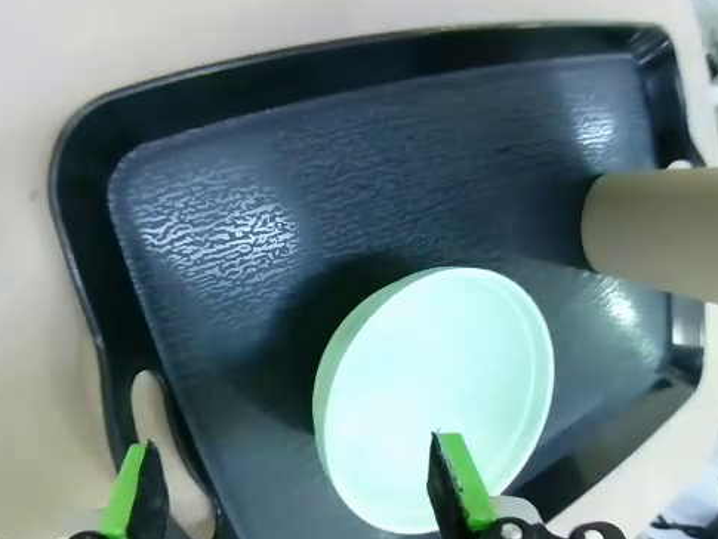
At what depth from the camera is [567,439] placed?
0.34m

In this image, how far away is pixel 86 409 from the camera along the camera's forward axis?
19.5 centimetres

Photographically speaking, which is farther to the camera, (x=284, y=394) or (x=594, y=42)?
(x=594, y=42)

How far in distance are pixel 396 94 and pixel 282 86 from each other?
0.06 m

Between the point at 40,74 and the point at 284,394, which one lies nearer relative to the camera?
the point at 40,74

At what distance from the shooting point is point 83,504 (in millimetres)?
197

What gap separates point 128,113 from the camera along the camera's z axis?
173 millimetres

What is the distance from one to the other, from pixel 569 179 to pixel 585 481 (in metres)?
0.20

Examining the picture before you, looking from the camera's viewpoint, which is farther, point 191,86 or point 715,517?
point 715,517

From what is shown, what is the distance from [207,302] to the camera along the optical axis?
0.21 m

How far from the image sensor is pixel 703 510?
5.029 feet

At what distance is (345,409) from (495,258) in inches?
5.25

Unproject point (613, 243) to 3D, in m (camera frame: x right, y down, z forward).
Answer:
(0.149, -0.017, 0.291)

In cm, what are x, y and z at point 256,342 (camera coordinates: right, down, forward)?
(-4.4, 3.1, 22.5)

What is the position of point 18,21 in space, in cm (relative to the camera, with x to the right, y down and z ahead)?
(-13.2, -10.0, 16.5)

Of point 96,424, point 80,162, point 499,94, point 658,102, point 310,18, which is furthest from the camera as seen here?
point 658,102

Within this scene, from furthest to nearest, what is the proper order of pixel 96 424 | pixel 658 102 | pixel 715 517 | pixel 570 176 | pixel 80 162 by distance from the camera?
1. pixel 715 517
2. pixel 658 102
3. pixel 570 176
4. pixel 96 424
5. pixel 80 162

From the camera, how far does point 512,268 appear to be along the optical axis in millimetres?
288

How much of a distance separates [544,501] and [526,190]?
0.634 ft

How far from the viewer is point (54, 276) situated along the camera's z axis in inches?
7.29

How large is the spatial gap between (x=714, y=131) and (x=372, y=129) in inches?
14.29

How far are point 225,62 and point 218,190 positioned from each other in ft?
0.17

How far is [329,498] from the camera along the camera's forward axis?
252 mm
